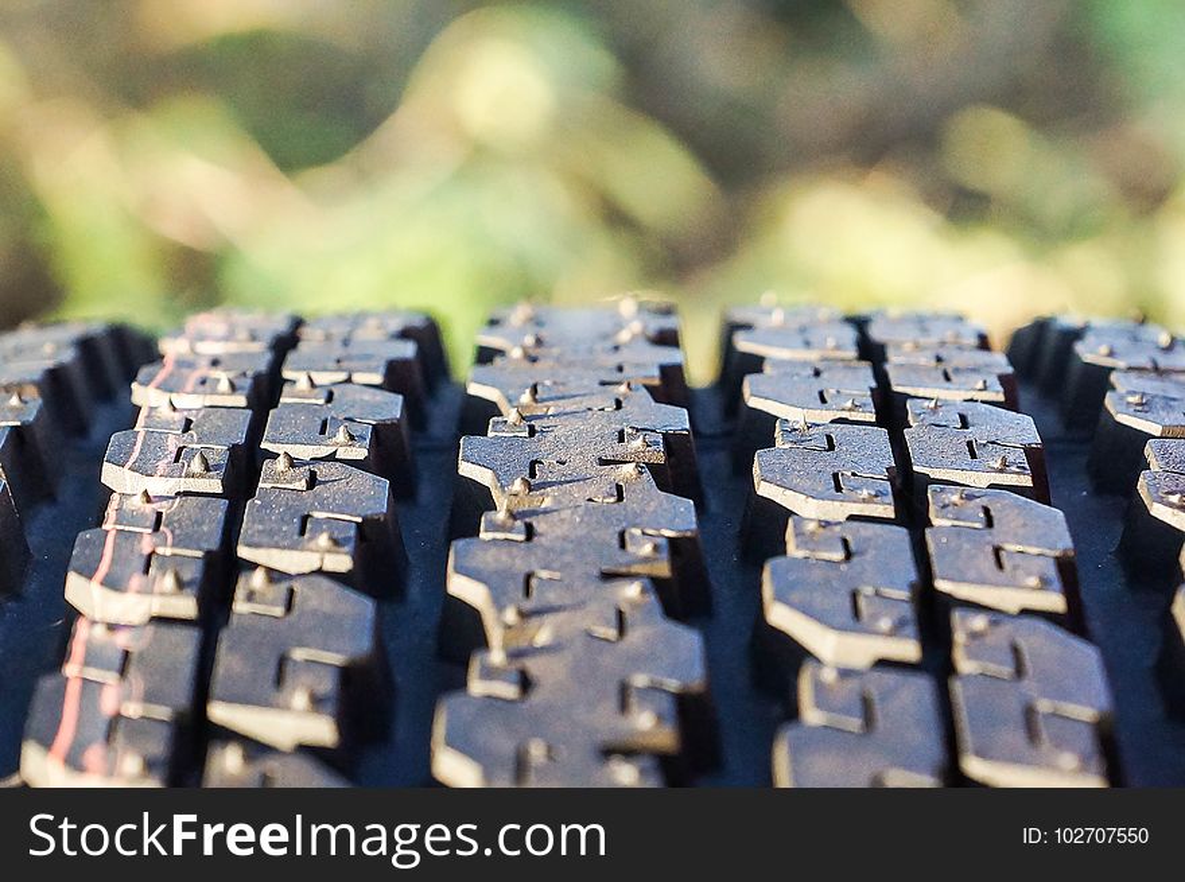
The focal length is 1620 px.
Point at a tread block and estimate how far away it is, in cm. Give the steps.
Location: (578, 700)
Endpoints: (432, 757), (702, 652)
Span in the image = √((702 − 432)² + (757 − 652)²) = 290 px
Real span ≈ 4.3 cm
Distance from the camera = focal length × real span ÷ span in the image = 1620 × 4.3 ÷ 290 = 24.0 cm
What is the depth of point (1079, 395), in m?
0.345
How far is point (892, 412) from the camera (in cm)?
33.0
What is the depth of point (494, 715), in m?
0.239
